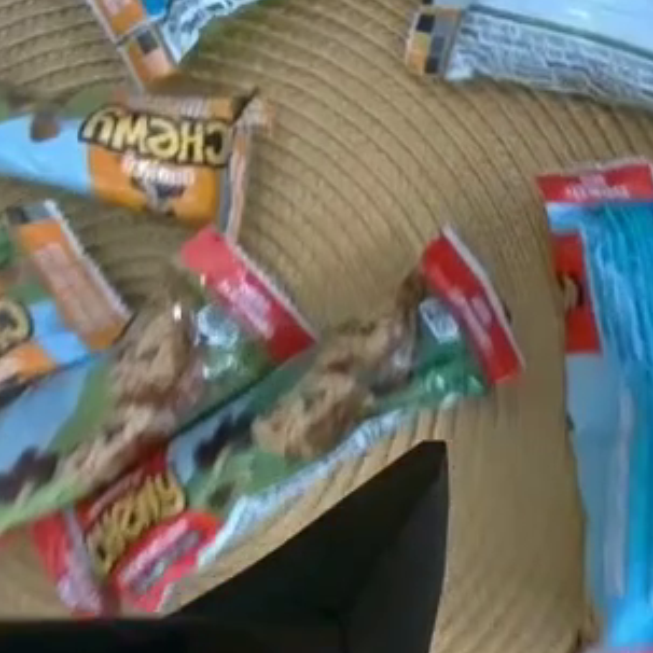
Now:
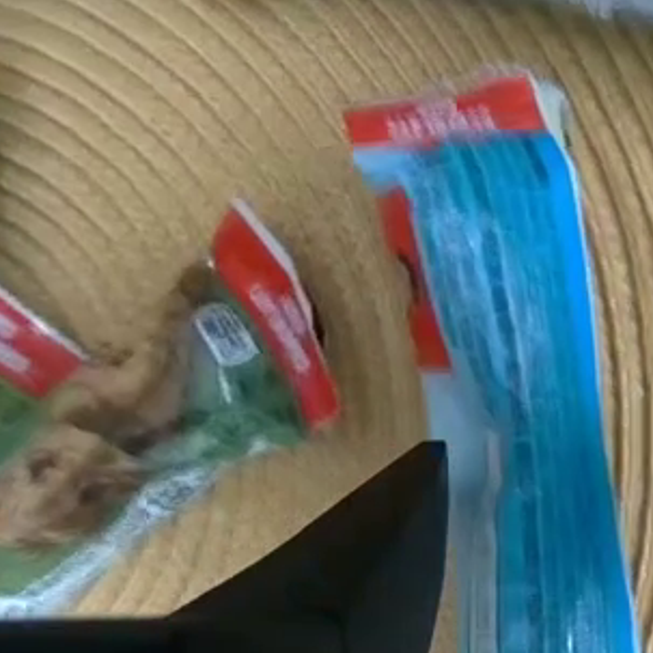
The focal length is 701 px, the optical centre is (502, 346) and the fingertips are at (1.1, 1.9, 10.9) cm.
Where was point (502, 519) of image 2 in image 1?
[634, 452]
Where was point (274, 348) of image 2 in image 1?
[466, 330]
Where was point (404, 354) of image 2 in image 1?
[549, 341]
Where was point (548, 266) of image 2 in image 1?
out of view
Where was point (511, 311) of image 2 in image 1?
[645, 316]
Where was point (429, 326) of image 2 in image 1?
[587, 321]
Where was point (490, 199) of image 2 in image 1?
[633, 243]
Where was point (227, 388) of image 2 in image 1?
[441, 355]
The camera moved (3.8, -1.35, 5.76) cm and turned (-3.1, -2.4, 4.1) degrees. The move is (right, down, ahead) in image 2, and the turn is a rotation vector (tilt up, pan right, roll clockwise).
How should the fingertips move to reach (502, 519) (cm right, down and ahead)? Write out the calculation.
Match in image 1: (634, 452)
Lens distortion: small
Corrected for the turn = (634, 452) rotated by (3.1, 2.4, -4.1) degrees = (670, 404)
Shift in x = 670 − 502 = 168 px
Pixels from centre = 670 − 502 = 168 px
Depth = (focal length × move right − pixels from centre × move ahead) / shift = (701 × 3.8 − 168 × 5.76) / 168 = (2663.8 − 967.68) / 168 = 1696.12 / 168 = 10.1 cm
Right of the camera = (x − centre x) × depth / focal length = (502 − 502) × 10.1 / 701 = 0.0 cm
Down from the camera = (y − centre y) × depth / focal length = (519 − 346) × 10.1 / 701 = 2.5 cm
Offset = (right, down, depth) − fingertips = (0.0, 2.5, 10.1) − (1.1, 1.9, 10.9) = (-1.1, 0.6, -0.8) cm
Would the fingertips close on that exact spot? yes
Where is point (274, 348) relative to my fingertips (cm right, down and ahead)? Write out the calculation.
Match in image 1: (466, 330)
Lens distortion: small
Corrected for the turn = (466, 330) rotated by (3.1, 2.4, -4.1) degrees = (493, 294)
Shift in x = 493 − 274 = 219 px
Pixels from centre = 493 − 502 = -9 px
Depth = (focal length × move right − pixels from centre × move ahead) / shift = (701 × 3.8 − (-9) × 5.76) / 219 = (2663.8 − (-51.84)) / 219 = 2715.64 / 219 = 12.4 cm
Right of the camera = (x − centre x) × depth / focal length = (274 − 502) × 12.4 / 701 = -4.0 cm
Down from the camera = (y − centre y) × depth / focal length = (348 − 346) × 12.4 / 701 = 0.0 cm
Offset = (right, down, depth) − fingertips = (-4.0, 0.0, 12.4) − (1.1, 1.9, 10.9) = (-5.1, -1.9, 1.5) cm
Would the fingertips close on that exact spot? no
